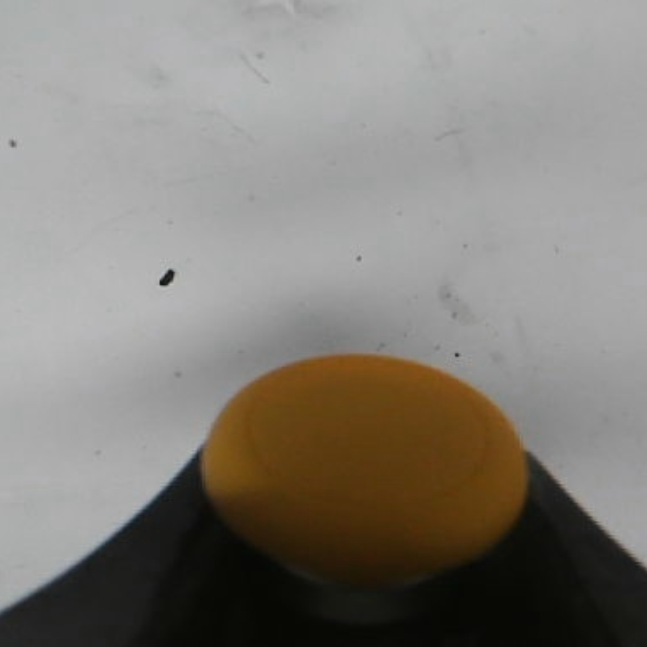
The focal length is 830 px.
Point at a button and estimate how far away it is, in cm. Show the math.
Pixel: (367, 471)
Opposite edges: (202, 471), (525, 471)
Apparent span = 525 - 202 = 323 px
True span: about 3.9 cm
Depth = focal length * true span / apparent span = 830 * 3.9 / 323 = 10.0 cm
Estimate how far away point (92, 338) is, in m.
0.26
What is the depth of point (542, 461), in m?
0.27
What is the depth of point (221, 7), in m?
0.25
